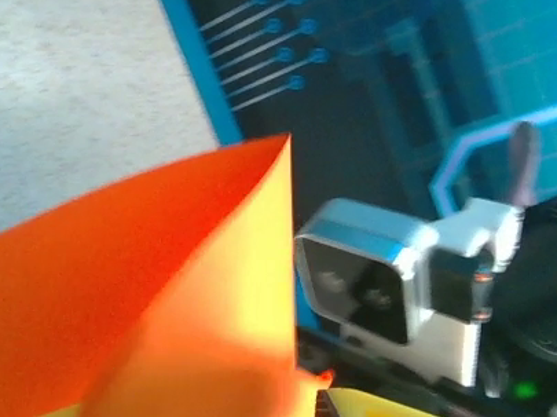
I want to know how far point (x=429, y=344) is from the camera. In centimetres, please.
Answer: 19.5 cm
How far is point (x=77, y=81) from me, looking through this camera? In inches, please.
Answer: 17.8 in
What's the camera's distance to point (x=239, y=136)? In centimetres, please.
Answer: 72.8 cm
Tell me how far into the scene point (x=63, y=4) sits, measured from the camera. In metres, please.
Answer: 0.466 m
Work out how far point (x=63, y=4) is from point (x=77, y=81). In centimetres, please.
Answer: 7.6 cm
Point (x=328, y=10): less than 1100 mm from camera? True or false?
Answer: True
